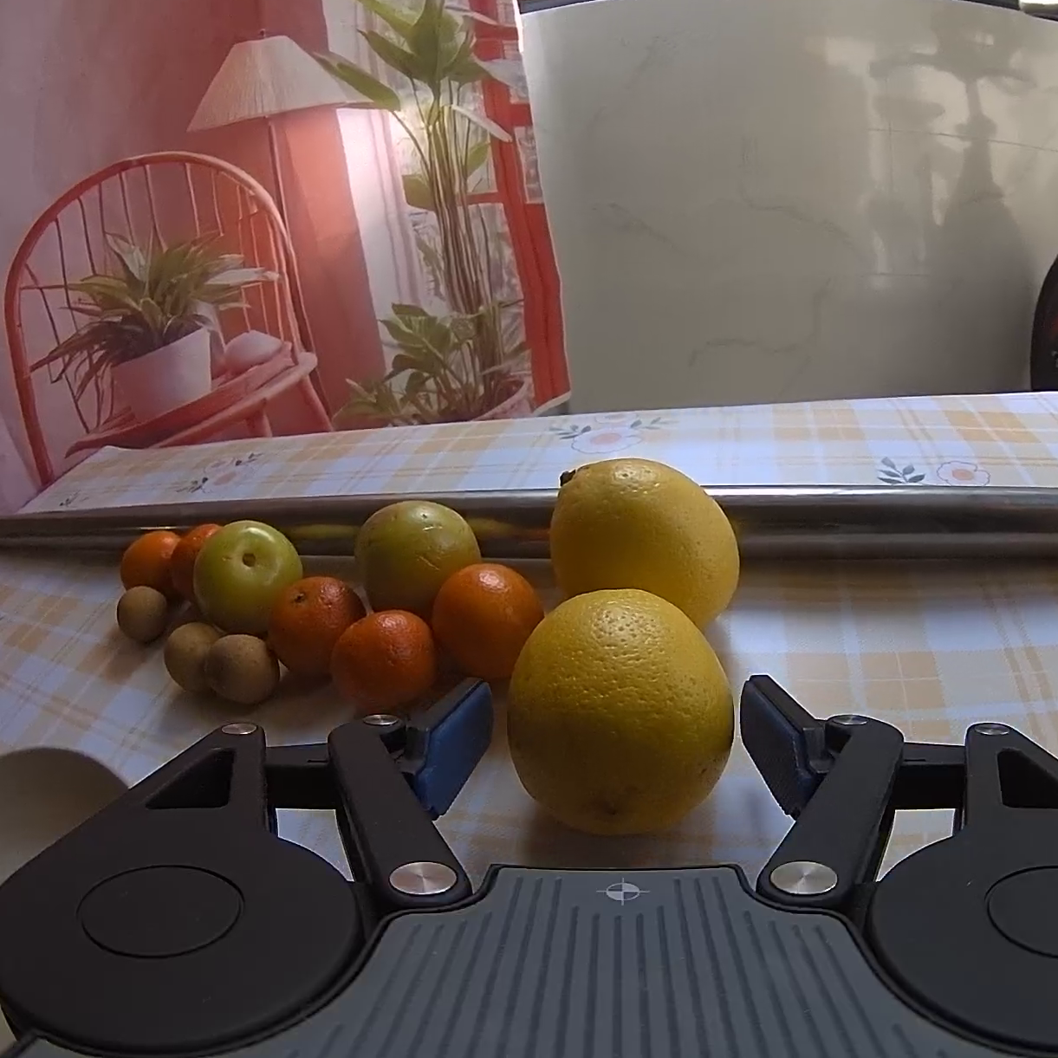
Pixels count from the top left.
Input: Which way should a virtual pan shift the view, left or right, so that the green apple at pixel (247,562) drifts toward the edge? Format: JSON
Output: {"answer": "right"}
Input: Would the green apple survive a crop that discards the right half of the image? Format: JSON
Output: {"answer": "yes"}
